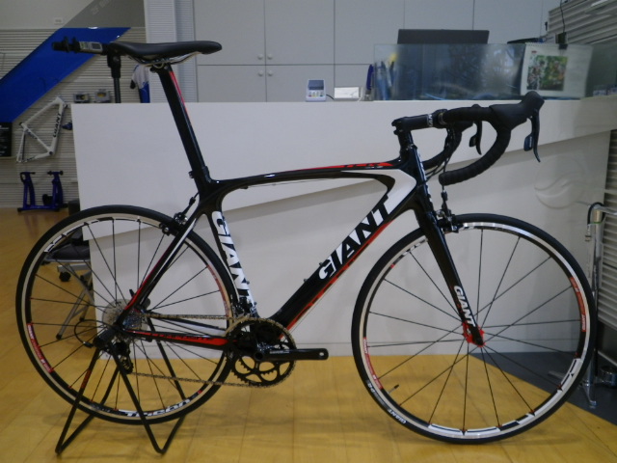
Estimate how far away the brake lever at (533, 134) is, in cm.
104.8
